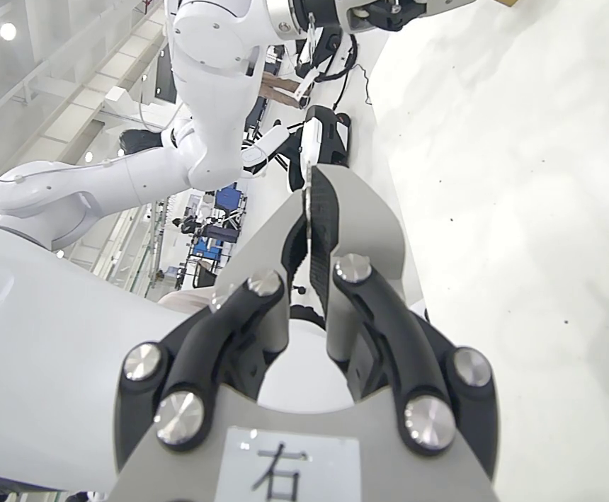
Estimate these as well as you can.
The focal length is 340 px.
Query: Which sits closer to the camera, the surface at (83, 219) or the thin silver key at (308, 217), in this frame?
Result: The thin silver key at (308, 217)
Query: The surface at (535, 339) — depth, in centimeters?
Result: 26.5 centimeters
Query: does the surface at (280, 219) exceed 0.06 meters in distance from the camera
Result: Yes
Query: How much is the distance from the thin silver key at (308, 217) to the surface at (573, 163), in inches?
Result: 9.2 inches
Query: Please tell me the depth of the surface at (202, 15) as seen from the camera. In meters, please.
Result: 0.297 meters
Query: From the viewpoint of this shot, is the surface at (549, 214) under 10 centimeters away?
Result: No
